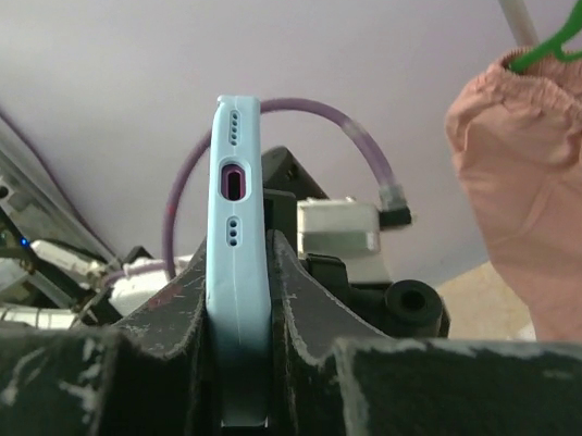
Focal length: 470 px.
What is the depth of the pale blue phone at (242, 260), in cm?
9.6
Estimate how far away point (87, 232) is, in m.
0.84
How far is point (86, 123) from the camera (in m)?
0.76
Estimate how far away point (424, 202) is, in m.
0.82
